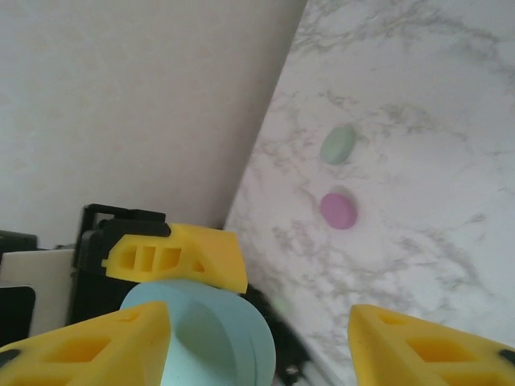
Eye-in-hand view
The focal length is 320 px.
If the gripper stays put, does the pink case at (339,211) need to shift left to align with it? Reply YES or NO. YES
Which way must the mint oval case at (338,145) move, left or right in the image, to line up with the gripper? left
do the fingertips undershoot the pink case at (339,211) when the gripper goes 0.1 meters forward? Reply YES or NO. YES
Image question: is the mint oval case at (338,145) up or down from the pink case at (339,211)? up
